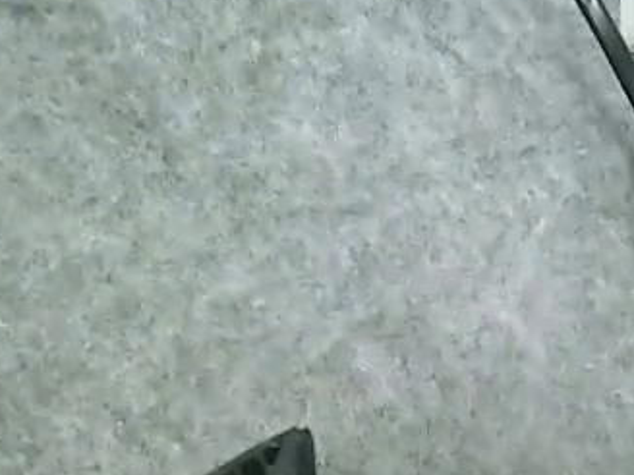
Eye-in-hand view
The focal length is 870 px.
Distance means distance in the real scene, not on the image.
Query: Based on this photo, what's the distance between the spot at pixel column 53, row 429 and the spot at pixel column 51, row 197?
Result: Roughly 4.3 cm.
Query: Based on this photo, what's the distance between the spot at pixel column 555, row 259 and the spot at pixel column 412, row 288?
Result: Roughly 3.8 cm.
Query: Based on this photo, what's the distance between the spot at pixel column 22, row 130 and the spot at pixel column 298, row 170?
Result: Roughly 5.3 cm.
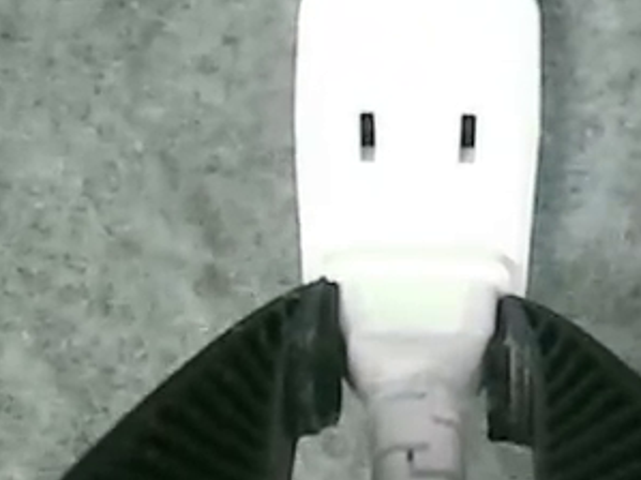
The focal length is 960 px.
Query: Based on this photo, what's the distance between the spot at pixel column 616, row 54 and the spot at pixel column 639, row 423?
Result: Roughly 4.3 cm.
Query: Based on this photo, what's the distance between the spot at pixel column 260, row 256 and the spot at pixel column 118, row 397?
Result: Roughly 3.4 cm.
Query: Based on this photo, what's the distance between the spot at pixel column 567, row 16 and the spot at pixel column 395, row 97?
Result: Roughly 2.3 cm.
